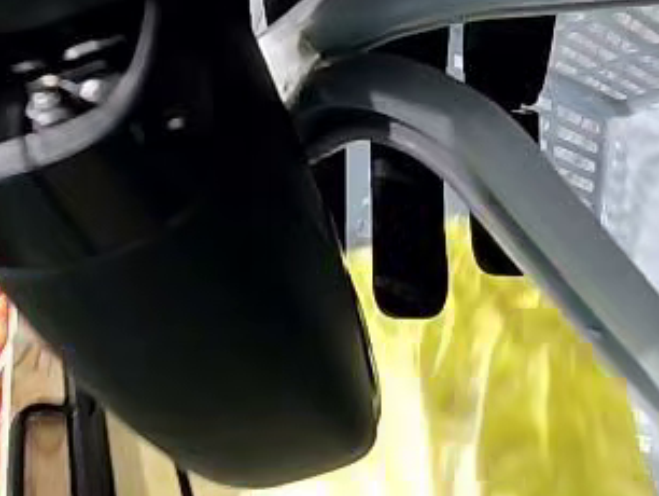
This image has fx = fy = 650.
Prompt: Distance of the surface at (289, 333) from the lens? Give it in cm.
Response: approx. 7.1 centimeters

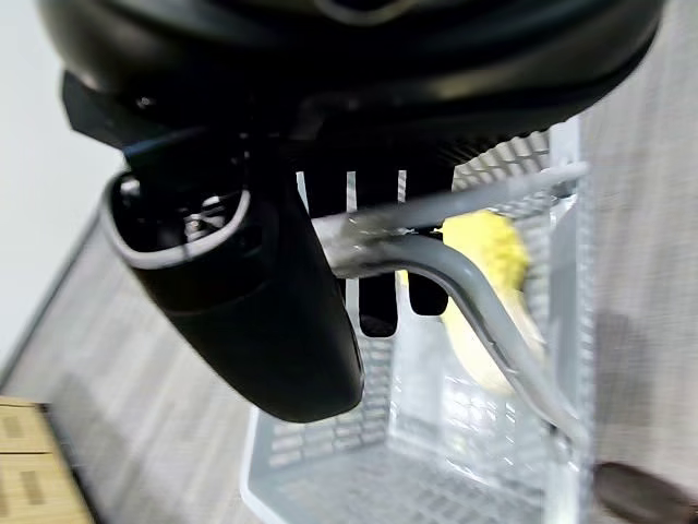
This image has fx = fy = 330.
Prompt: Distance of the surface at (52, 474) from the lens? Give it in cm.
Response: approx. 120.0 centimeters

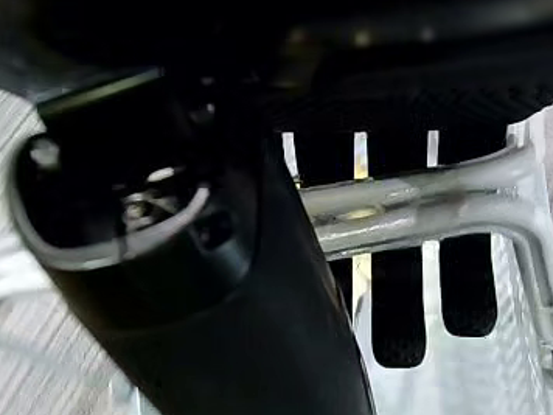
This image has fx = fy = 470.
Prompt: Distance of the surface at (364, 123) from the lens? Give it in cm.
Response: approx. 7.4 centimeters

